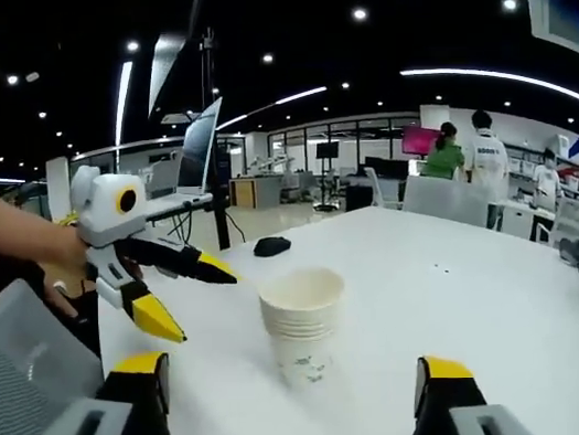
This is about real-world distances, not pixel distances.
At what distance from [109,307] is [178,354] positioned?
0.748ft

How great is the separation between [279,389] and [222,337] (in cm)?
11.7

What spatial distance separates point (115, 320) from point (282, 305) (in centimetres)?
34.1

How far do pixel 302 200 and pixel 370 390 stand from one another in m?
5.17

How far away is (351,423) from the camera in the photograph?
14.2 cm

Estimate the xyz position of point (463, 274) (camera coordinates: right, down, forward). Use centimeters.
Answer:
(38.7, 11.3, 39.9)

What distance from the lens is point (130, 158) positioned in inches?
191.89

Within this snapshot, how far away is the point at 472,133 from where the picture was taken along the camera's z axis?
333.5cm

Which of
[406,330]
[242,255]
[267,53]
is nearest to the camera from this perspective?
[406,330]

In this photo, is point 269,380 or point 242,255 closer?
point 269,380

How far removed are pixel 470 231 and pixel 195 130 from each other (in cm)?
103.9

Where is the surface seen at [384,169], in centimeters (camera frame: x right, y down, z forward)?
(167.9, -89.1, 386.4)

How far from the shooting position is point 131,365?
0.07 m

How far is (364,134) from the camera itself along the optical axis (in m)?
5.29

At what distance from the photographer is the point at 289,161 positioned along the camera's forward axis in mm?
5294

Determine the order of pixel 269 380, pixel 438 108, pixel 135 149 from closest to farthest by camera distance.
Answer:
1. pixel 269 380
2. pixel 438 108
3. pixel 135 149

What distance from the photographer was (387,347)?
0.24 metres

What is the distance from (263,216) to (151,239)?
13.597 feet

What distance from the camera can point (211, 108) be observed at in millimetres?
555

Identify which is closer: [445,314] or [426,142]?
[445,314]

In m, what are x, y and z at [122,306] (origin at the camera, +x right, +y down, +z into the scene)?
(-0.139, 0.069, 0.146)

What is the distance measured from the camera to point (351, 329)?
0.28 metres

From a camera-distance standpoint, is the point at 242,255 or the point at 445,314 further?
the point at 242,255
